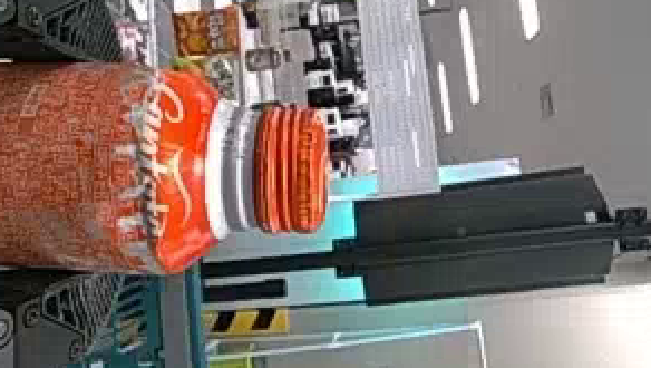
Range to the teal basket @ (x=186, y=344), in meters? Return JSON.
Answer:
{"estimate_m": 0.49}
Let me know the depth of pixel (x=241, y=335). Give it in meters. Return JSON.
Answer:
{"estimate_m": 2.15}
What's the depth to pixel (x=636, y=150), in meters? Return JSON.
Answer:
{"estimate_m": 2.84}
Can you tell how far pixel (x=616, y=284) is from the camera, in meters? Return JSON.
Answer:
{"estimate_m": 2.11}
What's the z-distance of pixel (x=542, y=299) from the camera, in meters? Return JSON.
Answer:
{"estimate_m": 2.06}
